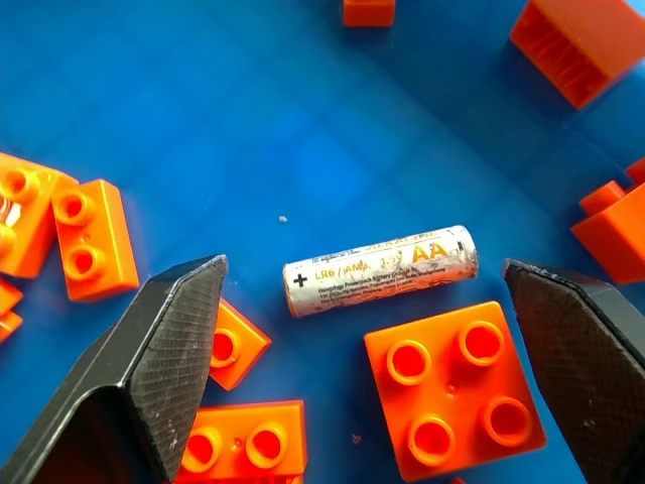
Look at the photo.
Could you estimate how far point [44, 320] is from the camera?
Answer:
11.8 cm
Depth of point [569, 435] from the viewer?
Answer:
7.3 cm
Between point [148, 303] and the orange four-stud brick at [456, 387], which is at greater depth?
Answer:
the orange four-stud brick at [456, 387]
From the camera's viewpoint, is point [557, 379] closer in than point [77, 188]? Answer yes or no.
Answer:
yes
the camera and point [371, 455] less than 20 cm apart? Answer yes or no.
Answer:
yes
